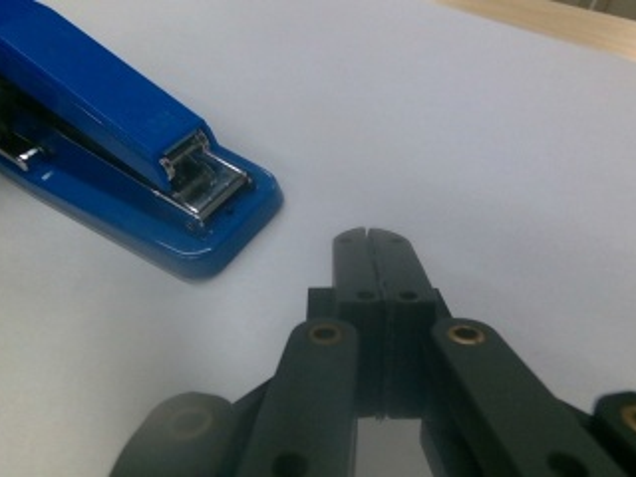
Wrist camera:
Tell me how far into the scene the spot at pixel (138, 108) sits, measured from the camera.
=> Estimated at 13.7 cm.
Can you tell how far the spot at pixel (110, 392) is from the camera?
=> Looks like 12.2 cm.
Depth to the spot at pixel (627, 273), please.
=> It's 14.0 cm away.
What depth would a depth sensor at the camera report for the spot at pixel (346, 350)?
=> Close to 6.5 cm.
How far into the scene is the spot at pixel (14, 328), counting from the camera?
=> I'd estimate 13.5 cm.
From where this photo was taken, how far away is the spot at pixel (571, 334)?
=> Around 12.7 cm.
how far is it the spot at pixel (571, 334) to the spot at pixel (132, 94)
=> Approximately 15.6 cm.
